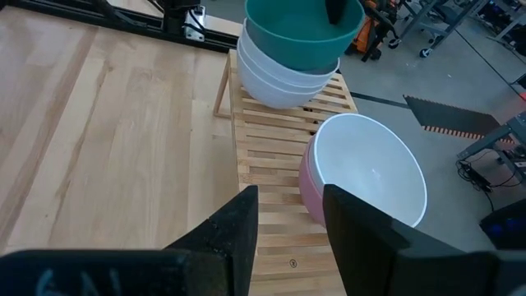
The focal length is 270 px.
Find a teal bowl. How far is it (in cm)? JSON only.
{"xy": [282, 28], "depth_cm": 40.6}
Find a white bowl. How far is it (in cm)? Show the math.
Position in the image: (362, 160)
Edge pixels: (313, 142), (425, 185)
Apparent size = √((425 − 313)² + (185 − 142)²) = 120 px
Actual size ≈ 14.4 cm
Distance = focal length × actual size / apparent size = 270 × 14.4 / 120 = 32.4 cm
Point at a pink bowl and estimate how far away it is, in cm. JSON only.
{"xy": [311, 196], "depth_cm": 29.2}
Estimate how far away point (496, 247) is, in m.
1.890
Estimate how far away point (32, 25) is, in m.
0.592
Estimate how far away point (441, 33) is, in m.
3.522
